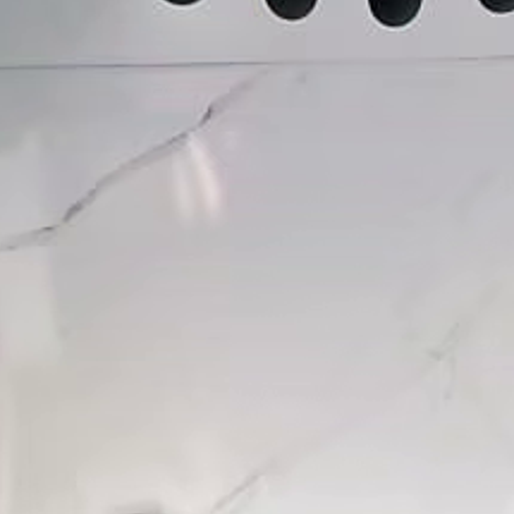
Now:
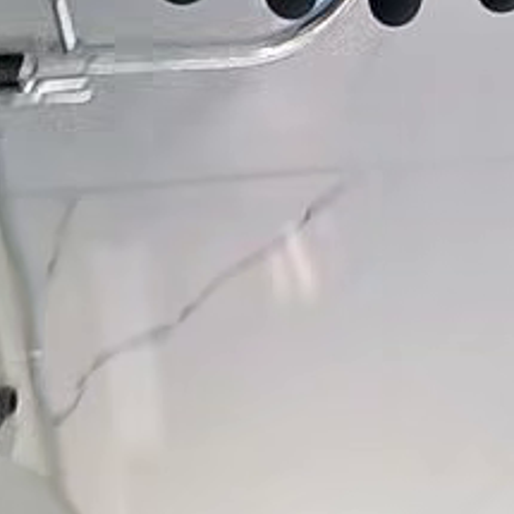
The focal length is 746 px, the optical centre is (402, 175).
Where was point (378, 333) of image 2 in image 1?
[282, 242]
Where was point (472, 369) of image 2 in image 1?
[376, 281]
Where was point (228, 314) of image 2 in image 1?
[120, 216]
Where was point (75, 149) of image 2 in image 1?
out of view
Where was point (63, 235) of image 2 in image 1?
out of view
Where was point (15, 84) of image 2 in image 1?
out of view
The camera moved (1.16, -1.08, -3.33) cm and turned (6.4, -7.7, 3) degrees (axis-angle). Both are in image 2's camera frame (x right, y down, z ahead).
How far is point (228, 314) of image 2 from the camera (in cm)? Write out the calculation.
Same point in image 1: (120, 216)
Lens distortion: small
With the camera's turn undone = (120, 216) rotated by (-6.4, 7.7, -3) degrees = (231, 309)
Shift in y = 309 - 314 = -5 px, too small to triangulate
Depth by eye ≈ 73.0 cm
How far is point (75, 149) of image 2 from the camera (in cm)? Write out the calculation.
Same point in image 1: out of view, so can't triangulate
Depth by eye ≈ 63.5 cm
